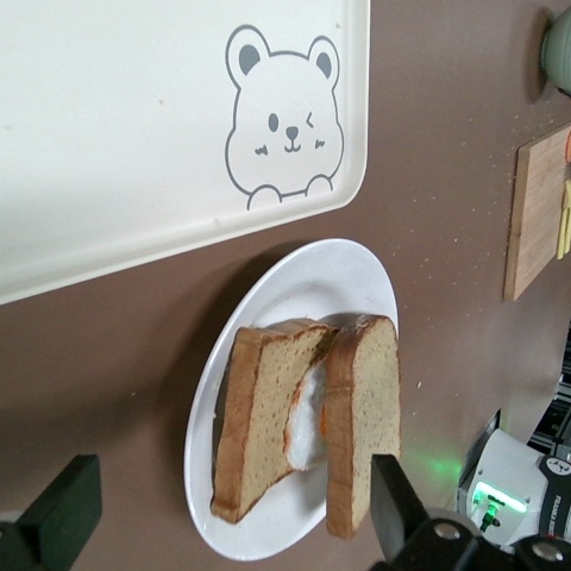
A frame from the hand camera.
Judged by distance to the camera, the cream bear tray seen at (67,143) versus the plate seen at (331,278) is closer.
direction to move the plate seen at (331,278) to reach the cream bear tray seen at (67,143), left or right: left
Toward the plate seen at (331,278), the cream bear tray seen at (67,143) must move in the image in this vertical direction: down.
